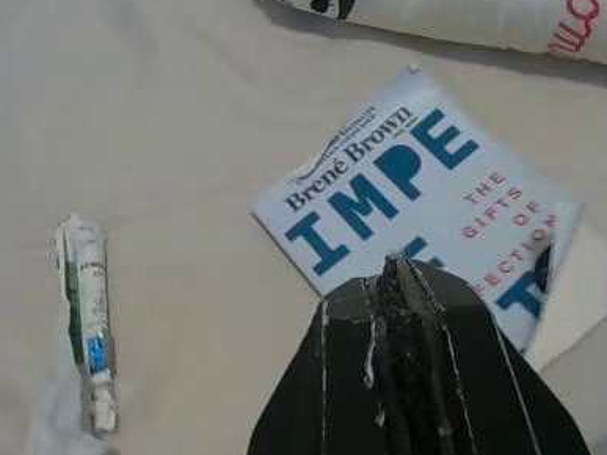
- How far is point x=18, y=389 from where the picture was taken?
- Around 389 mm.
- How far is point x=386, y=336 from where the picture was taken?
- Around 77 mm.
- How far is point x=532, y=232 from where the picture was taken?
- Around 354 mm.
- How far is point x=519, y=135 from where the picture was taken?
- Around 423 mm.
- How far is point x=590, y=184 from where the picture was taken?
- Around 397 mm.
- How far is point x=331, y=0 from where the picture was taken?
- Around 470 mm.
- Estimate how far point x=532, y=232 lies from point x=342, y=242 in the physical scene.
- Around 113 mm.
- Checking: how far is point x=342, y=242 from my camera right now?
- Around 394 mm.
